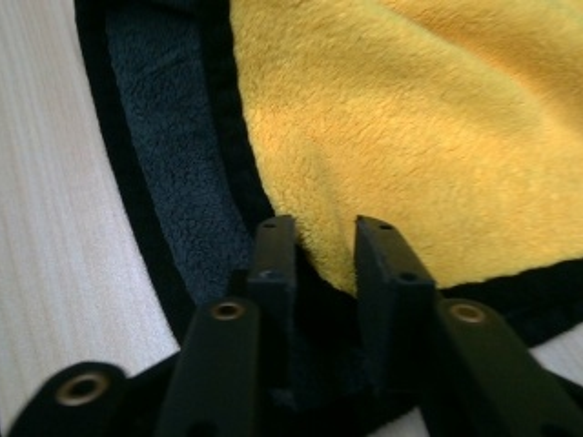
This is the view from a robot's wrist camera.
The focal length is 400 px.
- Work out whether the spot at (20,203) or the spot at (217,341) is the more distant one.
= spot at (20,203)
- For this image, is the camera closer to the grey underside near (181,181) or not, when compared with the spot at (155,357)? Answer yes or no.
= No
- From the camera, how far is the spot at (153,142), in centimetres? Just the number.
= 13.4
